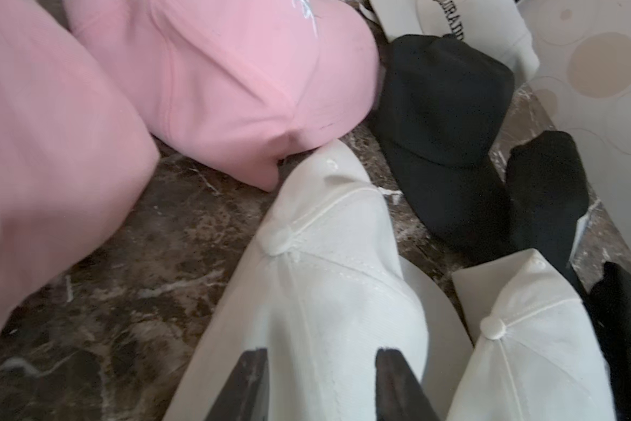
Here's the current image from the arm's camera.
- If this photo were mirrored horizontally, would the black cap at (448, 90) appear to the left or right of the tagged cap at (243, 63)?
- Left.
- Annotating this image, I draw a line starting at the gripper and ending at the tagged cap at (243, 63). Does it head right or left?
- Left.
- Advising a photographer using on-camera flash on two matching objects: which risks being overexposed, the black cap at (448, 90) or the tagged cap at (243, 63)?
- The tagged cap.
